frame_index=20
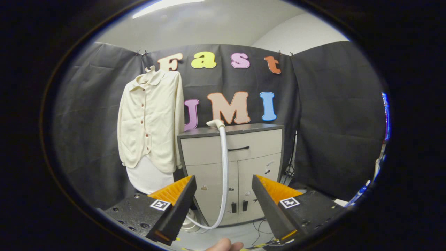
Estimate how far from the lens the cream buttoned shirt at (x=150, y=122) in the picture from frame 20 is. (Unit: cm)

48 centimetres

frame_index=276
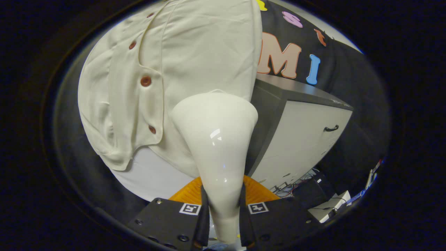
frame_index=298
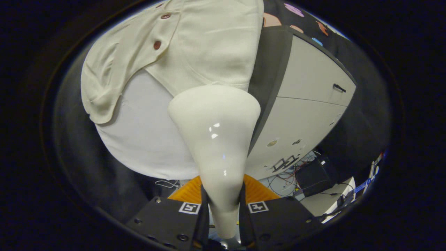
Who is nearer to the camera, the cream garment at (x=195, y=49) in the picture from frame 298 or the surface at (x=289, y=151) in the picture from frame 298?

The cream garment at (x=195, y=49) in the picture from frame 298

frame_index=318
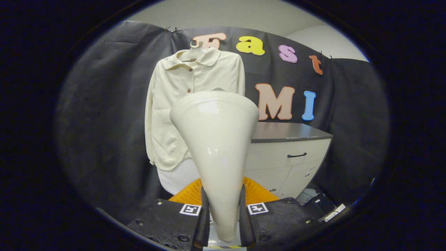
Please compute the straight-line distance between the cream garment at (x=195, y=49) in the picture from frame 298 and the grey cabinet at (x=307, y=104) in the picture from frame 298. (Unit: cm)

26 centimetres

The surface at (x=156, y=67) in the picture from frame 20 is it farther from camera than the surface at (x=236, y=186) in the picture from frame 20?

Yes

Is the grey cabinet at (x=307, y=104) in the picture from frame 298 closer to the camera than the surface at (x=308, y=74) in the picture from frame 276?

Yes

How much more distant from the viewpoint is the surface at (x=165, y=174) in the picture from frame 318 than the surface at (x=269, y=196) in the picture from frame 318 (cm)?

36 centimetres

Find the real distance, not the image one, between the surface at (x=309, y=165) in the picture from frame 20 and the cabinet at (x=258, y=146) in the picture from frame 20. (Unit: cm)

102 centimetres

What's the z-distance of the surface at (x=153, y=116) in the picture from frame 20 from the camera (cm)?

48 centimetres

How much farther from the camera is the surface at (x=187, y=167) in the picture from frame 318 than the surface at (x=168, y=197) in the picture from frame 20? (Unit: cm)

36 centimetres

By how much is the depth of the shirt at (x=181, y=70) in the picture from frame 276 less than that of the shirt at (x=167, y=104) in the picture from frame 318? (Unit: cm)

28 centimetres

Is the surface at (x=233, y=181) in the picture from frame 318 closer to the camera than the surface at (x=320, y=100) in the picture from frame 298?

Yes

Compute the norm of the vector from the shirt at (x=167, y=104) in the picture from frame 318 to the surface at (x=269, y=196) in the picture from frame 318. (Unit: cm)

46 centimetres

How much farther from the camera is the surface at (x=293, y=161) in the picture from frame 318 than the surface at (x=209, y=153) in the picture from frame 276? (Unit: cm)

34 centimetres

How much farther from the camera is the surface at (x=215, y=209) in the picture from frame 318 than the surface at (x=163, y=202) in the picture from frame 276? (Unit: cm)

3 centimetres

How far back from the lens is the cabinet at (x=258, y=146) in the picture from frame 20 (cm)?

53 centimetres

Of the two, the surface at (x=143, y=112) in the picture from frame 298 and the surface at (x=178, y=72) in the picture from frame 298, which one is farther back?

The surface at (x=143, y=112) in the picture from frame 298

